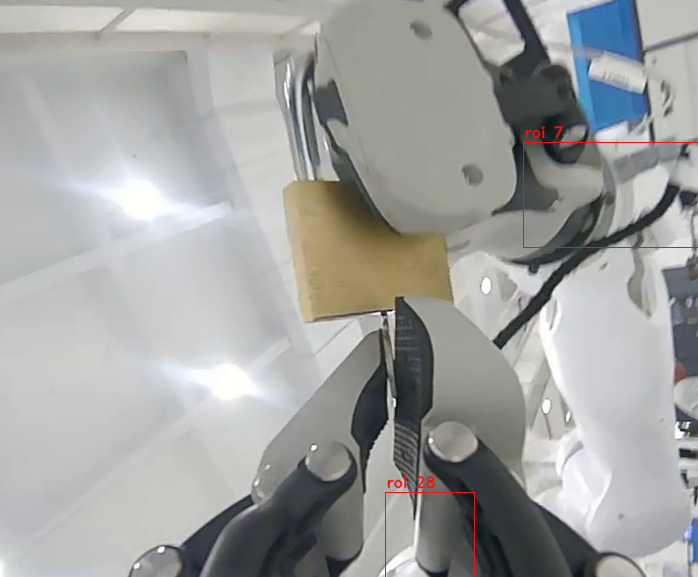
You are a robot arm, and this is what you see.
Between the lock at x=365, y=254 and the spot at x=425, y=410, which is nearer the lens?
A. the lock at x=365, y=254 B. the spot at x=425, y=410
B
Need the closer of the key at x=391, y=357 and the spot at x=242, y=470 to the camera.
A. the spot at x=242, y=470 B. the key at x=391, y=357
B
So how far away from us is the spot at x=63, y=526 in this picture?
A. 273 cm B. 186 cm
A
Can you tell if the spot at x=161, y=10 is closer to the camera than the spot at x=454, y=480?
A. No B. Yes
A
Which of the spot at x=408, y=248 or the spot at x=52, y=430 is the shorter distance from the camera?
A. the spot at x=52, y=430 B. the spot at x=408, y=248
B
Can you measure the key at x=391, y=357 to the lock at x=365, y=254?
3 cm
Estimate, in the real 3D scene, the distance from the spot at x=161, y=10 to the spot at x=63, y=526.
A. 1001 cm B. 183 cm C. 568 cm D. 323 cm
D
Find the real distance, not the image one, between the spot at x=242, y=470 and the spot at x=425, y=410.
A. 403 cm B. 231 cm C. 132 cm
A
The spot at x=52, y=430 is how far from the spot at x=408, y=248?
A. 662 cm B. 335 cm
B
